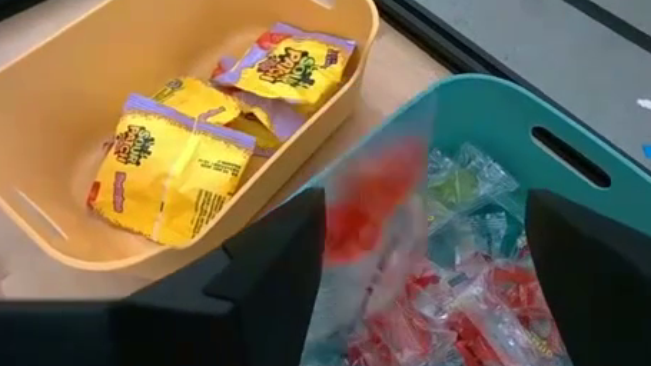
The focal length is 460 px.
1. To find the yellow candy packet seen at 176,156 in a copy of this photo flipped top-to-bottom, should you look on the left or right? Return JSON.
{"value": "left"}
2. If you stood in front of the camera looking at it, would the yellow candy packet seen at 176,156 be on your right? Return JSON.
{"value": "yes"}
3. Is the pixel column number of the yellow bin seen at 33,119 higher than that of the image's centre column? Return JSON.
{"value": "no"}
